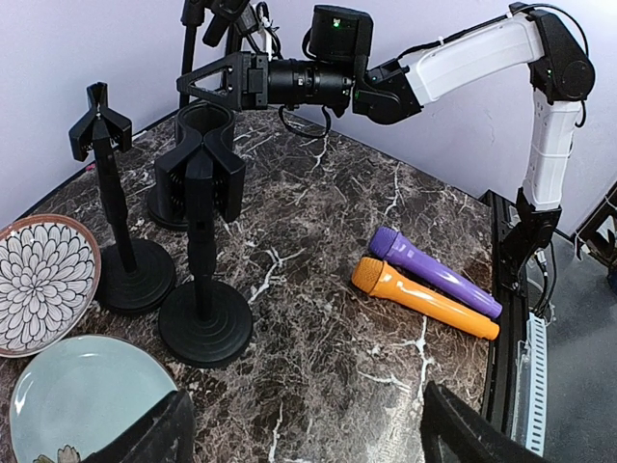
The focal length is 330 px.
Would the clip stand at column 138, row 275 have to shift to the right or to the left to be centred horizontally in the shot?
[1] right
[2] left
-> [1] right
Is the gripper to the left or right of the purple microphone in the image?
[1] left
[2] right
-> [1] left
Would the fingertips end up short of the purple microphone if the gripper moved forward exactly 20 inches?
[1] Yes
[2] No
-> [2] No
